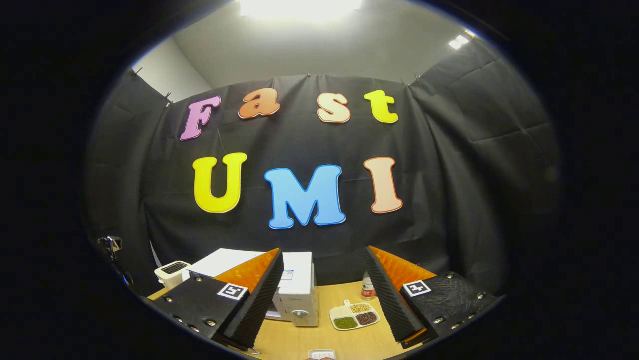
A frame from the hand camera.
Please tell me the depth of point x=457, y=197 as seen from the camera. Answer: 57.5 cm
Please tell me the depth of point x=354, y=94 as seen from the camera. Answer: 78.7 cm
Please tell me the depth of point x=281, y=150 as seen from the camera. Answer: 70.0 cm
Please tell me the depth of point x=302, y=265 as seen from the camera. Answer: 45.4 cm
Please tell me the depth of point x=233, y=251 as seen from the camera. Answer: 53.6 cm
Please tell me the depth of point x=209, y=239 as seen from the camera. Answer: 59.1 cm
